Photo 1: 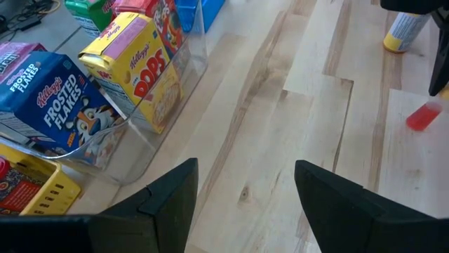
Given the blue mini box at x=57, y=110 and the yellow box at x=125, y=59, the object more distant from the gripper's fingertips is the blue mini box.
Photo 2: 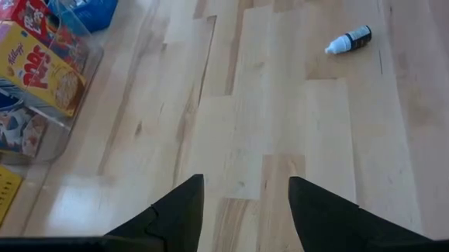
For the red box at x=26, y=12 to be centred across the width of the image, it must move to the right.
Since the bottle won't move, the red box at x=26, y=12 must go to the right in the image to meet it.
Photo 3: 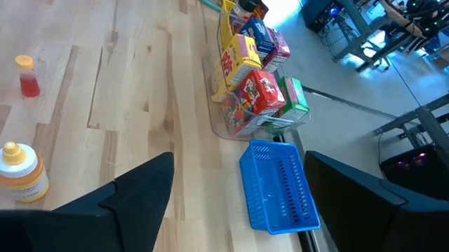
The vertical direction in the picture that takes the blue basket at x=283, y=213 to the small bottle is up.
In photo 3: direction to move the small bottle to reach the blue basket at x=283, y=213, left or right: right
